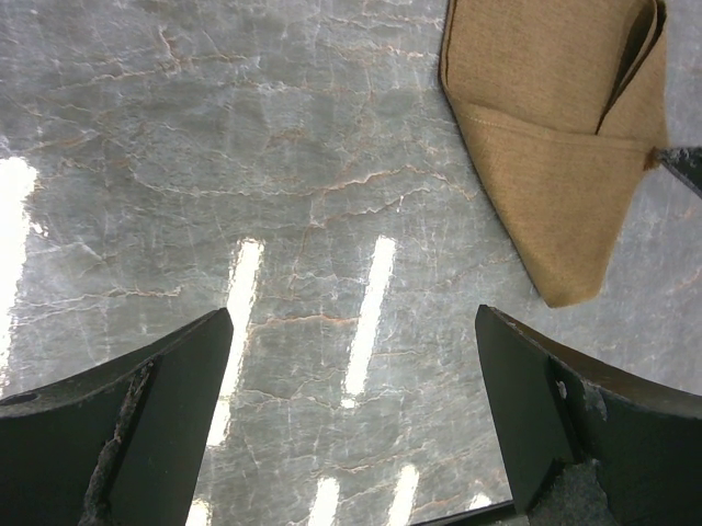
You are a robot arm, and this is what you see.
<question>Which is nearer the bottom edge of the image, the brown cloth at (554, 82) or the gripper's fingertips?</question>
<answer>the gripper's fingertips</answer>
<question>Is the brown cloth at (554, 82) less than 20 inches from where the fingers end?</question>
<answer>yes</answer>
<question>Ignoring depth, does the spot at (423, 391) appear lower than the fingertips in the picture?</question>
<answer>yes</answer>
